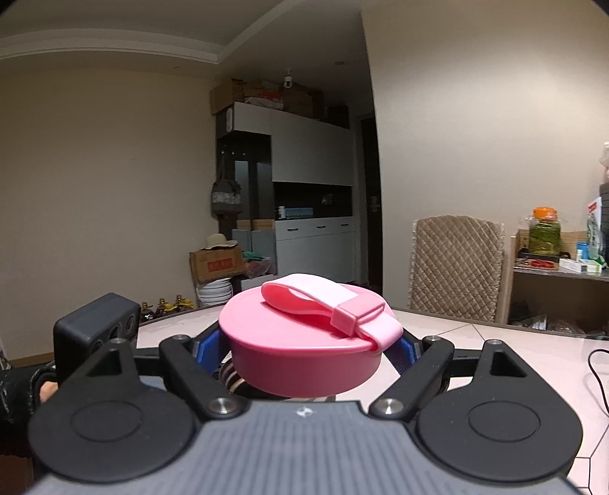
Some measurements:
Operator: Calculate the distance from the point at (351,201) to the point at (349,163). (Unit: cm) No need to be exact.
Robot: 45 centimeters
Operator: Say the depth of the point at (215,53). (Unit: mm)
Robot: 1905 millimeters
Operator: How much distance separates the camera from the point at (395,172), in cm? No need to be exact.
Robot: 140 centimeters
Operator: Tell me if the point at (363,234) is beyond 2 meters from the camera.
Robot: yes
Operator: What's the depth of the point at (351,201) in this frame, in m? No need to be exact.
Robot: 3.27 meters
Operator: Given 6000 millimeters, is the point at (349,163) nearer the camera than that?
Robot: yes
